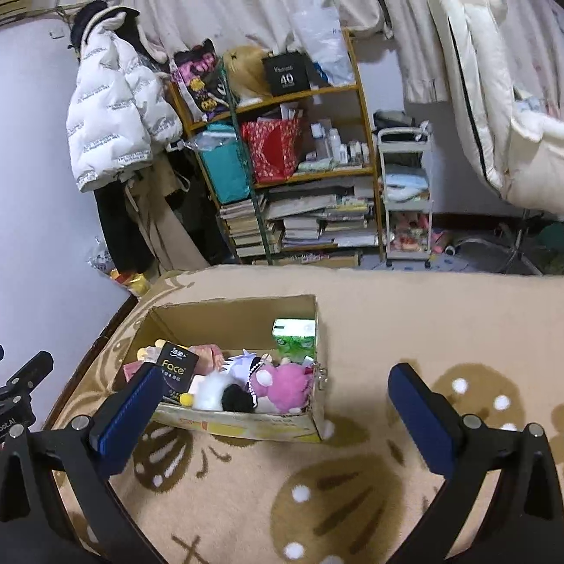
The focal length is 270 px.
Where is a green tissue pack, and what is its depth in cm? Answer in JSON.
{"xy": [295, 341], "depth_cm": 31.3}
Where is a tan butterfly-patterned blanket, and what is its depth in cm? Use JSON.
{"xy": [473, 347], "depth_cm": 30.3}
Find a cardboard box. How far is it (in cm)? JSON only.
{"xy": [234, 423], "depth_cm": 24.9}
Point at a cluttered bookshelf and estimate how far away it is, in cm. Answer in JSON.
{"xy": [290, 174], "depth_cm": 98.9}
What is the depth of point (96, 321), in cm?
115.6
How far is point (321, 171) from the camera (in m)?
0.96
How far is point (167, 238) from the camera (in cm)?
115.2
